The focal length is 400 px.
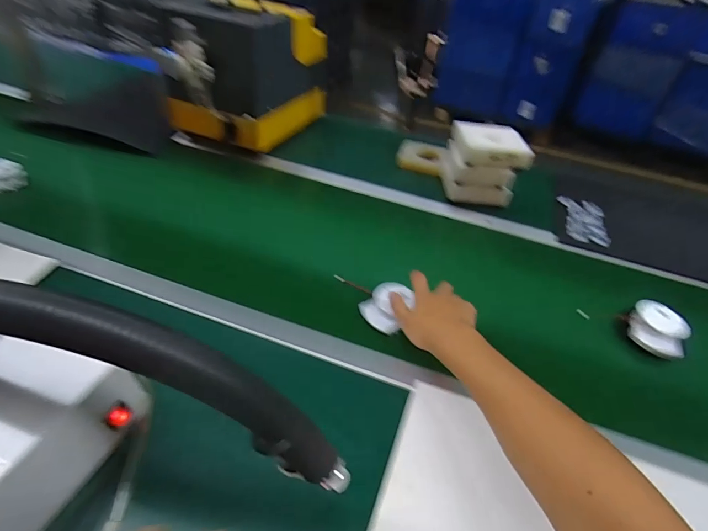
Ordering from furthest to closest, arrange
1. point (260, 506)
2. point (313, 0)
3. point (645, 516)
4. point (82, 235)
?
point (313, 0) → point (82, 235) → point (260, 506) → point (645, 516)

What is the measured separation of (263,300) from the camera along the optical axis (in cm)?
98.3

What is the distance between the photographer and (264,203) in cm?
99.1

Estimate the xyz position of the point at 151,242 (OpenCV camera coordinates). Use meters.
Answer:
(-0.430, -0.049, 0.873)

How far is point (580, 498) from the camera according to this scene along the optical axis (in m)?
0.291

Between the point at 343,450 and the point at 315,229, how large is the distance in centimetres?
62.6

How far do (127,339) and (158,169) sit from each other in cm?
80.8

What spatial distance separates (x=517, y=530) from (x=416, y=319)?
0.250 meters

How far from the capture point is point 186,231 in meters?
0.912

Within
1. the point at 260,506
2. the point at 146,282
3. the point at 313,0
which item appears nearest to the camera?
the point at 260,506

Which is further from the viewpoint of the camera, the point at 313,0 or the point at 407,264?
the point at 313,0

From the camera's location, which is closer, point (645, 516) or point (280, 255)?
point (645, 516)

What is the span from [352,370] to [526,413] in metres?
0.236

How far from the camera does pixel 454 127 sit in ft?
2.862

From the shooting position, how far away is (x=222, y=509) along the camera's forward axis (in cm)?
43.1

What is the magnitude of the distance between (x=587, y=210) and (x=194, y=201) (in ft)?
2.973

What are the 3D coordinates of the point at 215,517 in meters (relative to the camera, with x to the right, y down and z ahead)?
(-0.144, 0.265, 0.426)

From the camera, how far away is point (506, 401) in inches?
14.54

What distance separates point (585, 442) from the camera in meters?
0.307

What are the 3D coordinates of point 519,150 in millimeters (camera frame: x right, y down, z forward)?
(344, -237, 800)

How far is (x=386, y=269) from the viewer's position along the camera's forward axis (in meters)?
1.015

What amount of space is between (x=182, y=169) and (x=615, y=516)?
0.960 m

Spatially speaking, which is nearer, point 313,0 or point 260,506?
point 260,506
